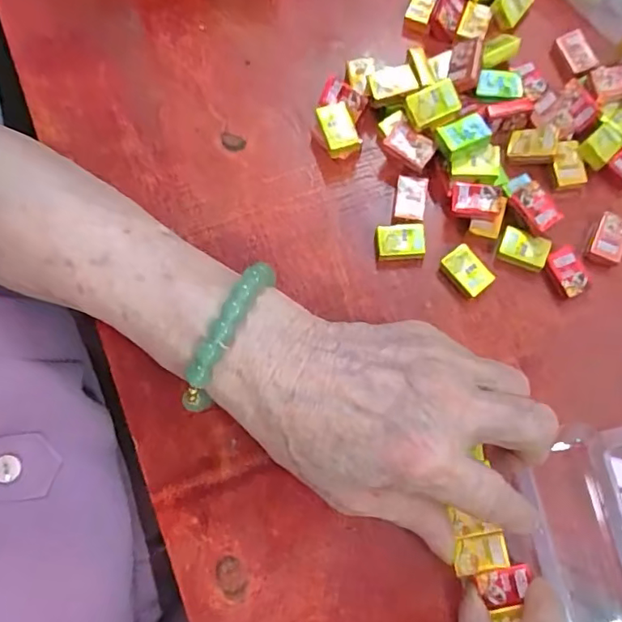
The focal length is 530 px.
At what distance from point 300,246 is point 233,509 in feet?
0.461

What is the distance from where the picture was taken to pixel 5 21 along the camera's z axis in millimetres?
341

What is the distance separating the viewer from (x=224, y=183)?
309 mm

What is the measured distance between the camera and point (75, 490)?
0.877 feet

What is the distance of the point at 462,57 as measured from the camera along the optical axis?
12.04 inches

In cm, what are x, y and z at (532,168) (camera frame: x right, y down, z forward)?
(12.4, -7.7, 30.1)

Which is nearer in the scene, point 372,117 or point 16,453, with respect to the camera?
point 16,453

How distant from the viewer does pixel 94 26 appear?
1.138 feet

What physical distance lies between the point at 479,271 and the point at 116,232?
0.573ft

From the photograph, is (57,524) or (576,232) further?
(576,232)

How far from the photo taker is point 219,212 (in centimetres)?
30.4

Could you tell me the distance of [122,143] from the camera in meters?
0.318

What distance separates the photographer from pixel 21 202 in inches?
9.03

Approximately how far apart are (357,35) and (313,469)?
0.861ft

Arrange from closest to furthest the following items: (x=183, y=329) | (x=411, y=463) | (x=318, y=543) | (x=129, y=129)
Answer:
(x=411, y=463) → (x=183, y=329) → (x=318, y=543) → (x=129, y=129)

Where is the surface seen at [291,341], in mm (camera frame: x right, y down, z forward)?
(-7, 14, 214)

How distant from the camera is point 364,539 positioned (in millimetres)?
244

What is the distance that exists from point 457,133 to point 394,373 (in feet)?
0.479

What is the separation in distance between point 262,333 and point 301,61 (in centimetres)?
19.5

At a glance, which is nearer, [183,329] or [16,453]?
[183,329]

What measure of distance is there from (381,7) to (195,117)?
0.428 ft

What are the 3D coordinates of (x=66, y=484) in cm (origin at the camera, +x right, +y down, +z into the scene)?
(-12.0, 8.8, 26.5)

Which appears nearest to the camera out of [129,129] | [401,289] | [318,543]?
[318,543]
